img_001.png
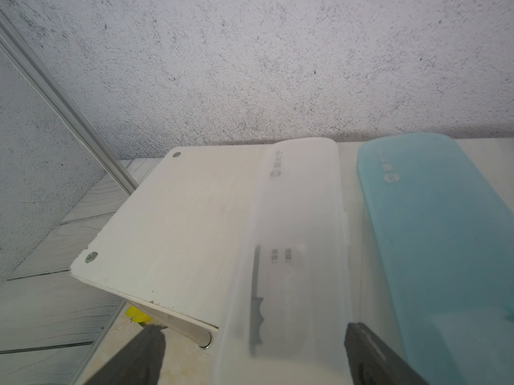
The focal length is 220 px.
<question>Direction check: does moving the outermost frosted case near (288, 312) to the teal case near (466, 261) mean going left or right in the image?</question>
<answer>right</answer>
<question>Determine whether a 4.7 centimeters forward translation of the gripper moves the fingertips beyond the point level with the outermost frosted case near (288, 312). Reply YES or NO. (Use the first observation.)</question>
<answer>YES</answer>
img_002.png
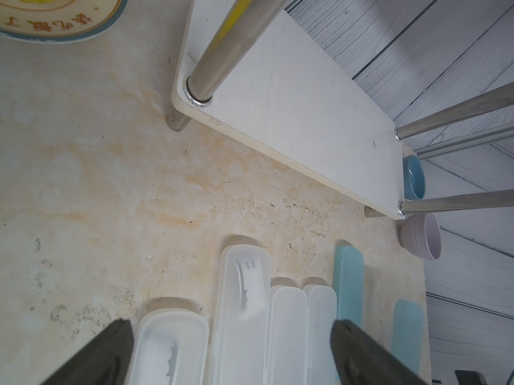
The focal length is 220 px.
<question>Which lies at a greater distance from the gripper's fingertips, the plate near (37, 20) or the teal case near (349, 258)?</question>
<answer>teal case</answer>
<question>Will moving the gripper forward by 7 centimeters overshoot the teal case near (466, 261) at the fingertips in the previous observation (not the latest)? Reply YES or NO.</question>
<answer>YES</answer>
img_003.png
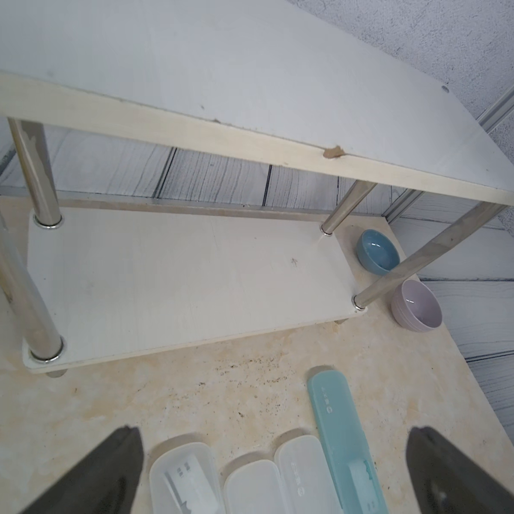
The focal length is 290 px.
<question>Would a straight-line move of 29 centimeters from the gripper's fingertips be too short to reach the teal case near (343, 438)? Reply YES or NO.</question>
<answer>YES</answer>
